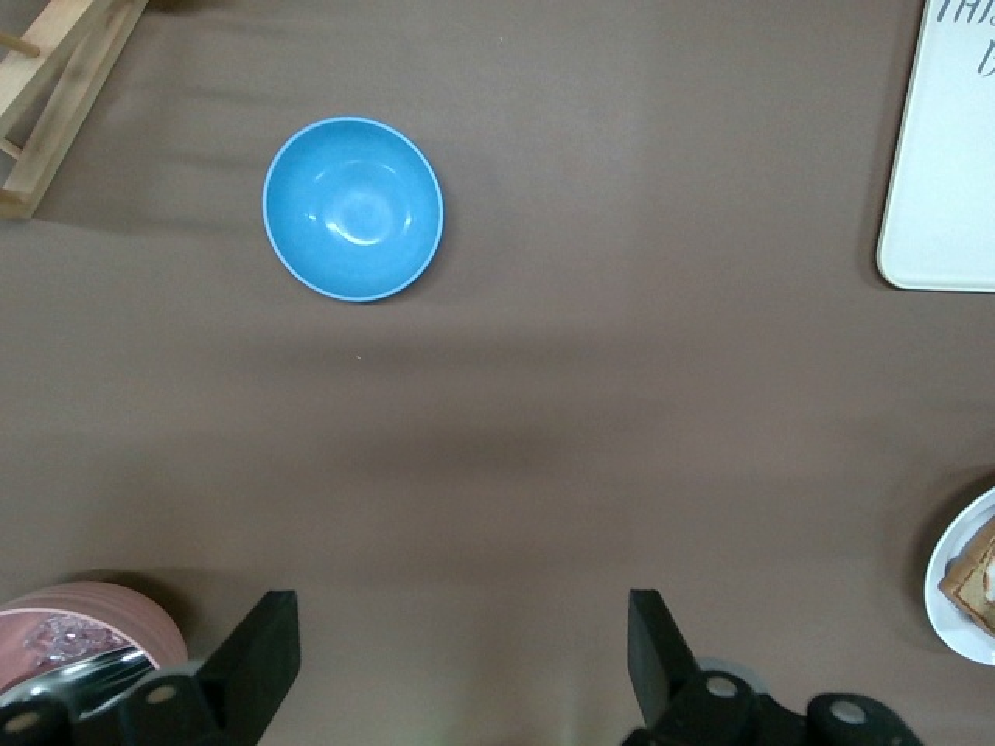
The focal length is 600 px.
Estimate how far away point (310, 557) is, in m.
0.58
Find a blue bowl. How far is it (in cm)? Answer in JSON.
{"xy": [350, 193], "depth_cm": 48.4}
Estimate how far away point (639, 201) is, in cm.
51.2
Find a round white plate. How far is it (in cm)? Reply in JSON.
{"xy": [955, 628], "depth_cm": 60.8}
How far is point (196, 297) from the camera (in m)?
0.51
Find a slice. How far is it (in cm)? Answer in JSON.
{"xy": [969, 583], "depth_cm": 59.0}
